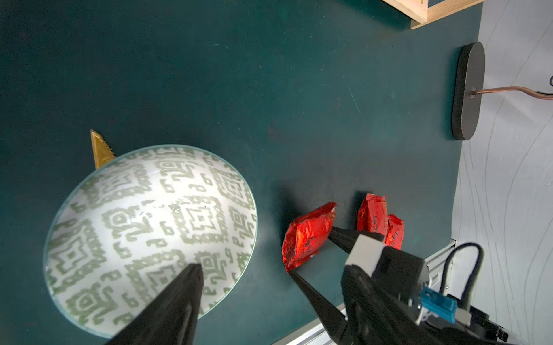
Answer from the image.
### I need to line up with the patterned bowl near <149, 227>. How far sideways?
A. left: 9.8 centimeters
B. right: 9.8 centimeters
A

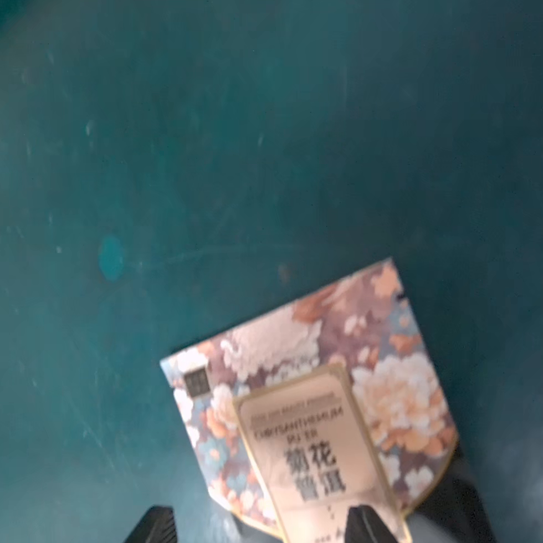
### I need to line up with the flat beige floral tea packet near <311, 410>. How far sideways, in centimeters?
right: 1.9 centimeters

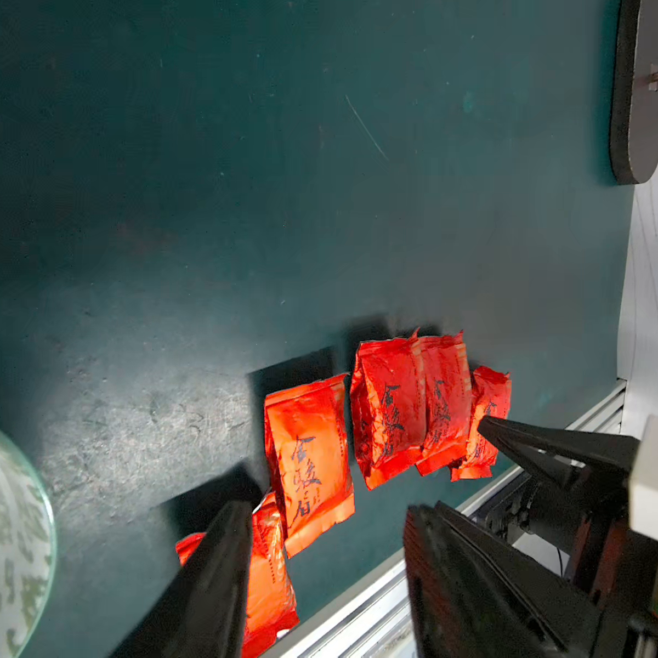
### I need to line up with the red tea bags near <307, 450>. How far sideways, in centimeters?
left: 1.3 centimeters

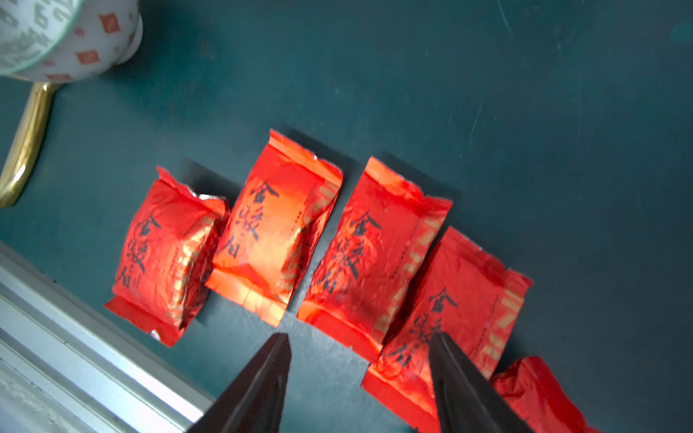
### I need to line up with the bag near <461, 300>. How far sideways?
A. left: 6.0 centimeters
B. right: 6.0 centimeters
B

